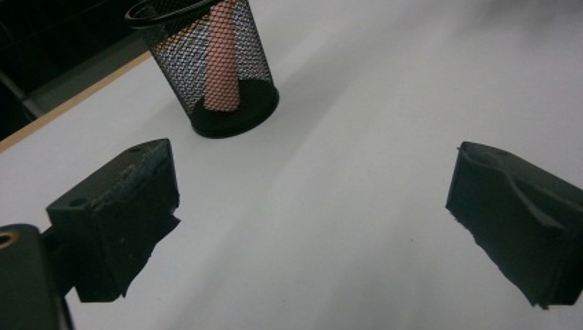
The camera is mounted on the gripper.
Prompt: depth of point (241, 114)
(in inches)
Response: 10 in

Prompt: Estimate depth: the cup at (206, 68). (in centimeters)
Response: 22 cm

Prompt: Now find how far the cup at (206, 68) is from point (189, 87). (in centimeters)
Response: 2 cm

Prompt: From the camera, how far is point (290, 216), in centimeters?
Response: 18 cm

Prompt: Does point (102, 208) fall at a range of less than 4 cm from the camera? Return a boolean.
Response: false

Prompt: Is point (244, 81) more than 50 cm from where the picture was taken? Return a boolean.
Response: false

